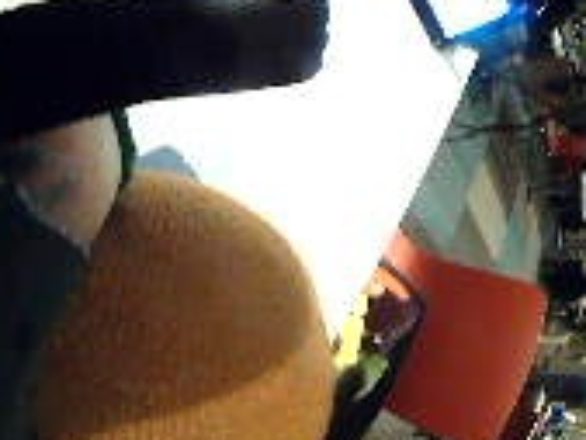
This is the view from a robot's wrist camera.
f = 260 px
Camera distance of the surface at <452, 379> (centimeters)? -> 39.8 cm, roughly.
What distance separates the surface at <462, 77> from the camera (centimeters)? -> About 21.4 cm.
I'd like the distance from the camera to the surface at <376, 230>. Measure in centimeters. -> The camera is 17.4 cm from the surface at <376, 230>.
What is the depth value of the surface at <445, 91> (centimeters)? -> Approximately 20.0 cm.
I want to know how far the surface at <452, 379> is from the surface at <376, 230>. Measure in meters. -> About 0.448 m.
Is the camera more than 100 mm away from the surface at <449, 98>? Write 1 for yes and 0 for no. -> 1
